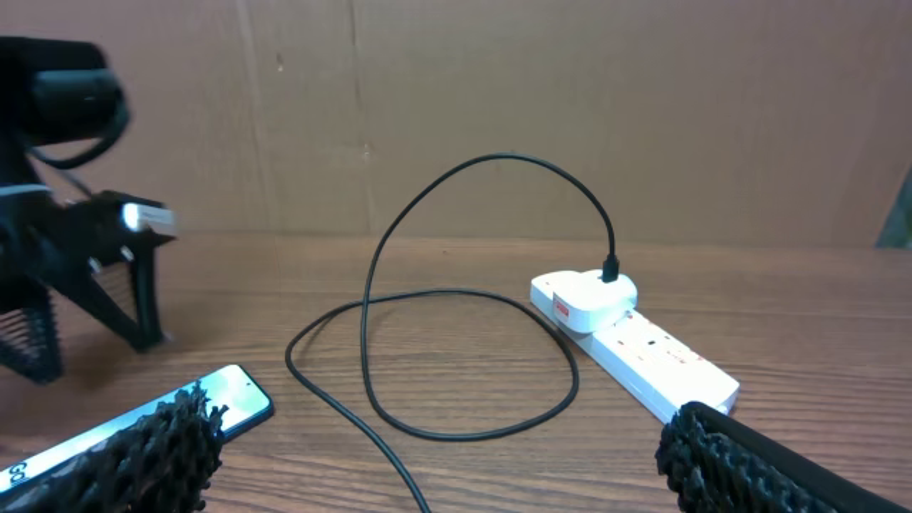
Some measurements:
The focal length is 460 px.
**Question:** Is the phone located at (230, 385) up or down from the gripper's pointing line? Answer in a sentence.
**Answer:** For pointing at the phone located at (230, 385), the required vertical shift in the gripper's own frame is down.

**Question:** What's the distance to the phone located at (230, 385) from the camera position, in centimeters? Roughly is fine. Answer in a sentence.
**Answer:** Seen from the camera, the phone located at (230, 385) lies at a depth of 37cm.

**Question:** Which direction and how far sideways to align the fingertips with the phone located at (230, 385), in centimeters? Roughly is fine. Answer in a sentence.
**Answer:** Measured left/right from the fingertips, the phone located at (230, 385) sits 18cm to the left.

